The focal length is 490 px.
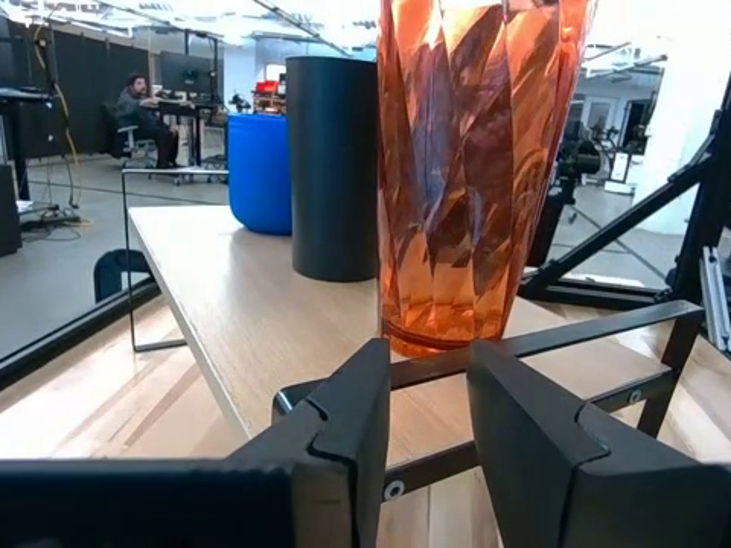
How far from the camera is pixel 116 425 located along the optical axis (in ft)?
1.307

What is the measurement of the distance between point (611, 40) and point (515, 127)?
5.204 metres

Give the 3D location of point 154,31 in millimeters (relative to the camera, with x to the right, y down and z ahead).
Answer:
(-2014, -2327, 4817)

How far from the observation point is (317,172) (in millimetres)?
290

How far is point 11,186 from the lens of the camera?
333.9cm

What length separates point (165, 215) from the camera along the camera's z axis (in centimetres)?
43.7

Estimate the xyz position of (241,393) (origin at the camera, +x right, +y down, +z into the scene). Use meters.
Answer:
(-0.046, 0.044, 0.184)

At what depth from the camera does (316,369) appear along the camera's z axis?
20.6cm

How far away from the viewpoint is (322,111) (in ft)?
0.900

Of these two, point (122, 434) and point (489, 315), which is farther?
point (122, 434)

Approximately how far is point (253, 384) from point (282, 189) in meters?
0.228

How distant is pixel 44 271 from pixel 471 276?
3.634m

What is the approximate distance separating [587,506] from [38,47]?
197.11 inches

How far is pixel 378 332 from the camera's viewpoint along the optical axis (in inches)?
9.55

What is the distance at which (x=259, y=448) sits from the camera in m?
0.062

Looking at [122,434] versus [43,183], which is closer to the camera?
[122,434]

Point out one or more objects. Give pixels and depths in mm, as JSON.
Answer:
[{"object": "tumbler", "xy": [478, 169], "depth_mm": 184}]

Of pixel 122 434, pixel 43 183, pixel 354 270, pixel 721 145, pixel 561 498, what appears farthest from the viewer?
pixel 43 183
